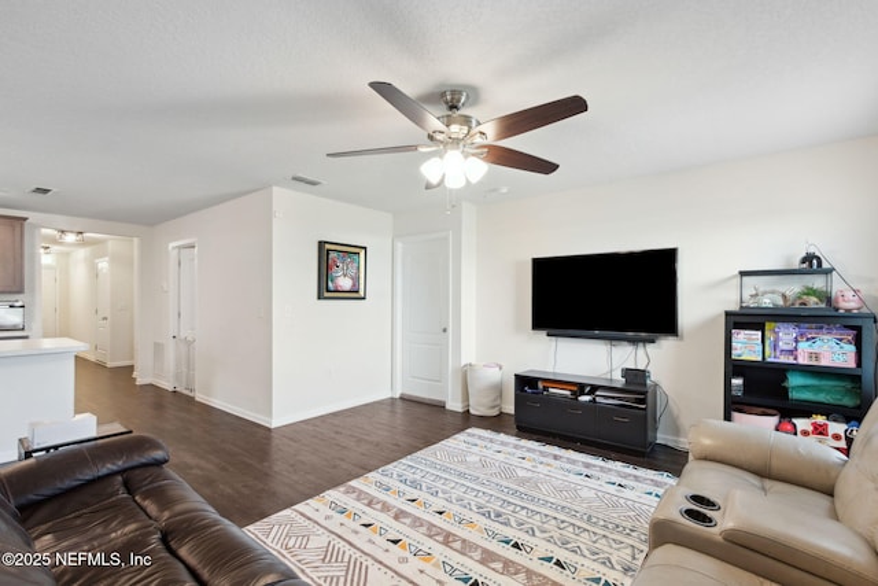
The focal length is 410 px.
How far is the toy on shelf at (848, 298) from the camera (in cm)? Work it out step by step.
Edge pixels: (833, 302), (863, 302)
Physical span ≈ 20.7 cm
Span in pixels = 863 − 833 = 30 px
Distance = focal length × physical span / span in pixels = 410 × 20.7 / 30 = 282.9 cm
